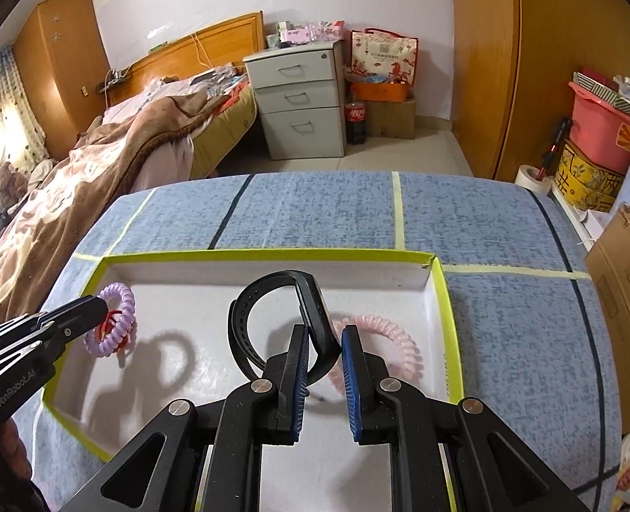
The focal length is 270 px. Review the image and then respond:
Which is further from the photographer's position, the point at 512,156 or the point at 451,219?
the point at 512,156

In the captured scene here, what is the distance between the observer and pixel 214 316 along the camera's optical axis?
0.566ft

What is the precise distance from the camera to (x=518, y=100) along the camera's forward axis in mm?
539

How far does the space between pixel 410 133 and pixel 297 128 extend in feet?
2.018

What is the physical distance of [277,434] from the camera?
2.25 inches

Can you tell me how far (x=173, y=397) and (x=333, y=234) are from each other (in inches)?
6.47

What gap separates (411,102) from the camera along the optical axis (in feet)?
3.826

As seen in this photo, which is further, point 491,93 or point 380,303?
point 491,93

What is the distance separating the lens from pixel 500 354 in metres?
0.125

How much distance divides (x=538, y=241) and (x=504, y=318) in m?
0.093

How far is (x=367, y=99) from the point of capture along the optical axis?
1190 mm

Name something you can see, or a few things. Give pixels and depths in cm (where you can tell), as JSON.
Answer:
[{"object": "pink coil band", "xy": [394, 336]}, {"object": "shallow white tray", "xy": [220, 275], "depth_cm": 18.2}, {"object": "black watch band", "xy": [255, 323]}]

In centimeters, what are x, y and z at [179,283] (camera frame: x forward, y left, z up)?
(19.6, 10.9, -2.1)

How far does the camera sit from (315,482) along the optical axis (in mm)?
99

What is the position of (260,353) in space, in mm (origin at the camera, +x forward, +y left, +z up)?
(152, 33, -58)

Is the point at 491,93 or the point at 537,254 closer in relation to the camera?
the point at 537,254

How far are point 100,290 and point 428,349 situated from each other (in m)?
0.267

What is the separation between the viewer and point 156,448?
4.6 centimetres
